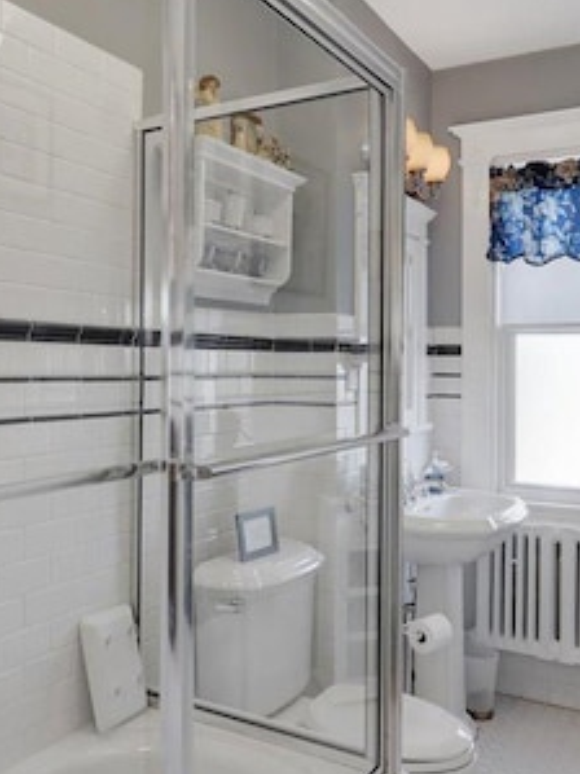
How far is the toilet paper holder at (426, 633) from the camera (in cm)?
262.3
